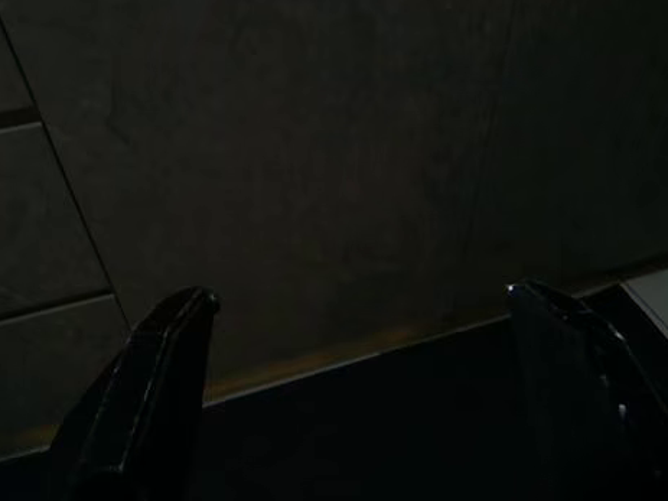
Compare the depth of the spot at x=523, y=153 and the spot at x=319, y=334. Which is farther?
That's the spot at x=319, y=334.
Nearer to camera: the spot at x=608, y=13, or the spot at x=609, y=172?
The spot at x=608, y=13.
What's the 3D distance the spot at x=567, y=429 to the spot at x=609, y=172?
Somewhere around 0.828 metres.
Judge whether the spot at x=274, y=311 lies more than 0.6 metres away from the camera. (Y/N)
Y.
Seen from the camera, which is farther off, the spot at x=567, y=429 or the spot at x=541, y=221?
The spot at x=541, y=221.
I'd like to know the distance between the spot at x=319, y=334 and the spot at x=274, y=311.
Just about 0.101 metres.
